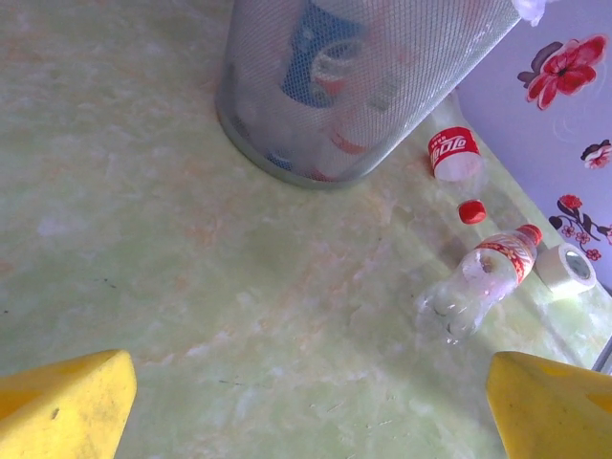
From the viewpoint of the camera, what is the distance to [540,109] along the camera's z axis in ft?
1.984

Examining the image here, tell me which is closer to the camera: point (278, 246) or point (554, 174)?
point (278, 246)

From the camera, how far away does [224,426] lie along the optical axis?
0.274 metres

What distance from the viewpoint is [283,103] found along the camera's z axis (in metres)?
0.325

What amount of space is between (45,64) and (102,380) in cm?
40.0

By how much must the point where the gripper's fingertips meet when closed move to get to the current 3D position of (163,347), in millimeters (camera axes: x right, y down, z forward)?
(-109, 60, 188)

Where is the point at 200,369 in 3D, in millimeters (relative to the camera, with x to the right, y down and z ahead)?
(-81, 107, 286)

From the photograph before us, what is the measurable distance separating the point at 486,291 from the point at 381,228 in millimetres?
129

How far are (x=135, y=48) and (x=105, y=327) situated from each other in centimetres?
31.5

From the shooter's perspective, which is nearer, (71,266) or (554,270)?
(71,266)

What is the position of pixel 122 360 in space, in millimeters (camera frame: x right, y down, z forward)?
(-43, 31, 88)

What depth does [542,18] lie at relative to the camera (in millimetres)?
566

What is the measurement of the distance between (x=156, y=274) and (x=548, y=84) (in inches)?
24.96

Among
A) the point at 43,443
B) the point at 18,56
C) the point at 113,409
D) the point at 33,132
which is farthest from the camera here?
the point at 18,56

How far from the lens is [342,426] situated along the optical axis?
0.309 m

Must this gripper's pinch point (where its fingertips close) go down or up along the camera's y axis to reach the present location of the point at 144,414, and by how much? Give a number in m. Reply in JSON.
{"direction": "down", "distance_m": 0.099}

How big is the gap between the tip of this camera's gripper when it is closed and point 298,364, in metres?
0.240

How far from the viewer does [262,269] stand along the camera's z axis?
0.349 meters

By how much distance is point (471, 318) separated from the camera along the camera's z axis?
348mm

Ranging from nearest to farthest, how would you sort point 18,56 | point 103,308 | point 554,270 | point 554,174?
point 103,308
point 18,56
point 554,270
point 554,174

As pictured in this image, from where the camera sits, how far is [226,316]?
0.314 m

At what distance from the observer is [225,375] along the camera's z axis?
0.956ft

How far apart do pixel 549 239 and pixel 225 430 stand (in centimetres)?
54.3

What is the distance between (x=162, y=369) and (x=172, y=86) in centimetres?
29.9

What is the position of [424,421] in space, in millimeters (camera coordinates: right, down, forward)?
(108, 175, 340)

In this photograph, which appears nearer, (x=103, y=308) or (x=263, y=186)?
(x=103, y=308)

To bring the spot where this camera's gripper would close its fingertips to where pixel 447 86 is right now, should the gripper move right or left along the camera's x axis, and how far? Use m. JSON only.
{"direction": "right", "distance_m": 0.109}
